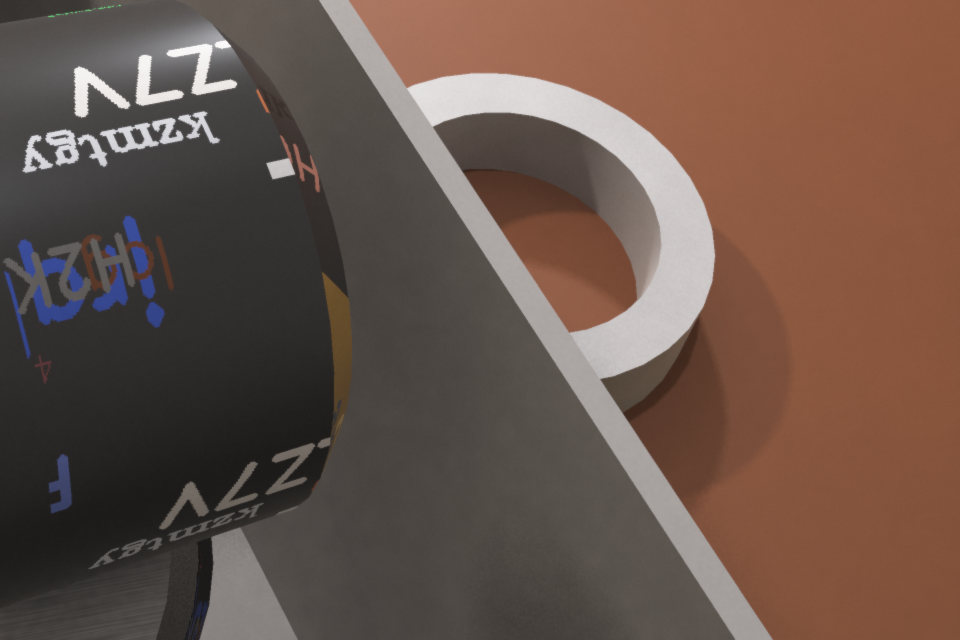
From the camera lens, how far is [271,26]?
274 millimetres

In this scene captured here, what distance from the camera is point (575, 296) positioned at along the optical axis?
17.70 inches

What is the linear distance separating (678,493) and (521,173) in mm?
110

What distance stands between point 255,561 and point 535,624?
14.1 cm

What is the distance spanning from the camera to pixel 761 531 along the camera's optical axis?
41.6 cm

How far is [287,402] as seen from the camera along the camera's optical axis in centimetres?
21.1

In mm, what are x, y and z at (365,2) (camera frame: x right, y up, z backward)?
(-35, 98, -502)

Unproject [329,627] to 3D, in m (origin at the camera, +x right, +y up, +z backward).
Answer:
(-0.032, -0.066, -0.346)

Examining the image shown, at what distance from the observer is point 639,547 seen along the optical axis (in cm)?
21.6

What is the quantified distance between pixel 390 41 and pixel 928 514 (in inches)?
8.28

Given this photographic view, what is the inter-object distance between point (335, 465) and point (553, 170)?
179mm

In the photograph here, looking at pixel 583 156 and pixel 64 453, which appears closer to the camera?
pixel 64 453

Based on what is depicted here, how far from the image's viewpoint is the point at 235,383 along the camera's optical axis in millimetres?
205

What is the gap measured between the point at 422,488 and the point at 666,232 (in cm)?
18.0

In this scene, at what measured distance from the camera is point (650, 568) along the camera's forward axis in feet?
0.704

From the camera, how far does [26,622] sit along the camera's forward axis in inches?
10.30

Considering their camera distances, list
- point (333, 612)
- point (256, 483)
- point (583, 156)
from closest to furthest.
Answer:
point (256, 483), point (333, 612), point (583, 156)

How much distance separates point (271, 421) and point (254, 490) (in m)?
0.013

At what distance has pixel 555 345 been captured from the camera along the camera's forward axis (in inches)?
8.76

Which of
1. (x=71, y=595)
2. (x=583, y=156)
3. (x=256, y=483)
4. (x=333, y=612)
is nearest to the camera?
(x=256, y=483)

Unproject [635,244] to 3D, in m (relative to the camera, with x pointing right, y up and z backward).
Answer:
(0.044, 0.021, -0.457)

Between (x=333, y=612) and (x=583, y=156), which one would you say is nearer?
(x=333, y=612)
